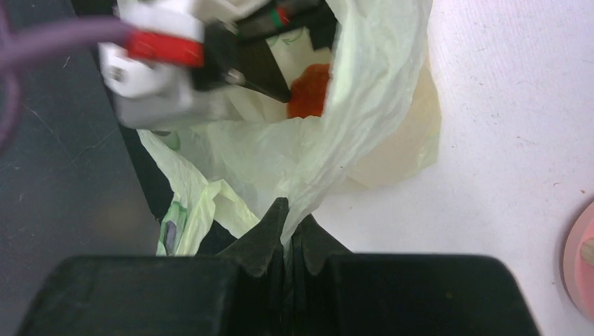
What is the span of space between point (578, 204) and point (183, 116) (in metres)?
0.412

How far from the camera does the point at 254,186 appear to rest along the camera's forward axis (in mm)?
196

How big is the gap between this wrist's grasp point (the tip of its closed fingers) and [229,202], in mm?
51

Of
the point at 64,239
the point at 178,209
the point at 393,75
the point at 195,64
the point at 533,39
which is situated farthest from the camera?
the point at 64,239

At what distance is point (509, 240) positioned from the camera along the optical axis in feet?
1.101

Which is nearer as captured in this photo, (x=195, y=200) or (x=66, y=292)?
(x=66, y=292)

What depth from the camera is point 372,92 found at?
0.475ft

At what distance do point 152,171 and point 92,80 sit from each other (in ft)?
0.420

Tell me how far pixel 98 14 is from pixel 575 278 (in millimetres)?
592

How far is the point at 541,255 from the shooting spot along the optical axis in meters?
0.334

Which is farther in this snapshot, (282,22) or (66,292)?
(282,22)

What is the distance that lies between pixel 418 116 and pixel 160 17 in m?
0.278

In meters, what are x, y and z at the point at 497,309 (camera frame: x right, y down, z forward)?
(0.020, 0.014, 0.029)

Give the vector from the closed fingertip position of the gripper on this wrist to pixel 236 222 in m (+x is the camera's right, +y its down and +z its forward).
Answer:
(-0.032, 0.015, 0.034)

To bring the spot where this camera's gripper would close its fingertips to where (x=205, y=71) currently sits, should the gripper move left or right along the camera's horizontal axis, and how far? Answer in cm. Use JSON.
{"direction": "left", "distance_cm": 3.2}

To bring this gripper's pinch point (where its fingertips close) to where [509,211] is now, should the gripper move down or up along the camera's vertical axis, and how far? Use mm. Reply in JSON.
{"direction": "down", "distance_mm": 30}

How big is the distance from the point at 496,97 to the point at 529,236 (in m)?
0.159

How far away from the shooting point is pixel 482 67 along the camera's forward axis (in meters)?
0.321

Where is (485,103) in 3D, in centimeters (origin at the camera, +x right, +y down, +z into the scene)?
(20.6, -6.9, 32.4)

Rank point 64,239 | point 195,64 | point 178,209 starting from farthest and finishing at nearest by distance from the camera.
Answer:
point 64,239 > point 178,209 > point 195,64

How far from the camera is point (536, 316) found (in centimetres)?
34.1

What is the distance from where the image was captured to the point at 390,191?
34.1 centimetres

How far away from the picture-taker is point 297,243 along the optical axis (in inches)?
3.55

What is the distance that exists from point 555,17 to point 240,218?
0.377 metres

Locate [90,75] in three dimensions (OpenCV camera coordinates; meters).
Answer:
(-0.242, -0.108, 0.355)

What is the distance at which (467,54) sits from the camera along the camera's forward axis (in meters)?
0.321

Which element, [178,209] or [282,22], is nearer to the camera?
[282,22]
